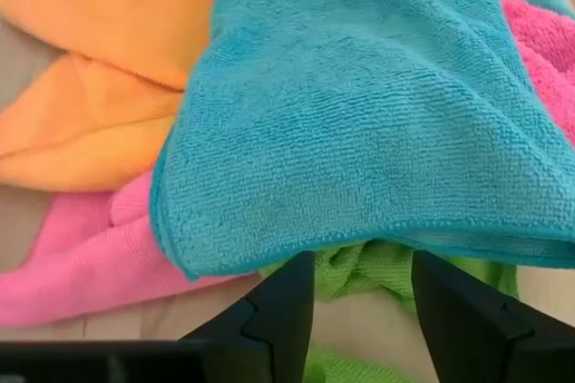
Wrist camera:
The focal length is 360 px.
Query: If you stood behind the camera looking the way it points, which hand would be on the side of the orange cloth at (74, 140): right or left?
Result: Left
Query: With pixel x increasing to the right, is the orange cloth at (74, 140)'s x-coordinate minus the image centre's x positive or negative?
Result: Negative
